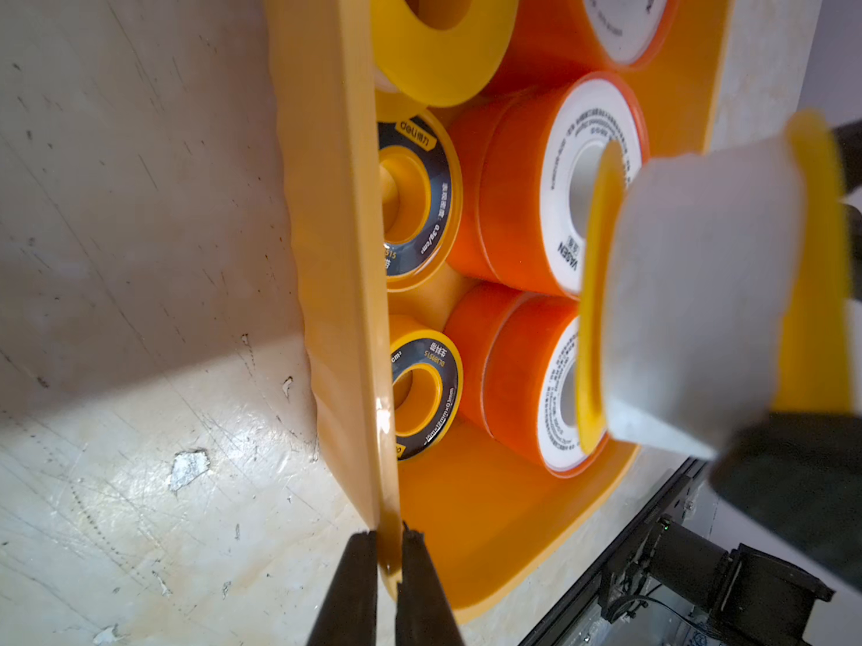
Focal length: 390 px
From the viewpoint of this photo, the plain yellow spool at (701, 290) is 2.1 inches away.
In the gripper's frame, the plain yellow spool at (701, 290)'s up/down displacement from the approach line is 2.7 inches up.
The plain yellow spool at (701, 290) lies to the gripper's right.
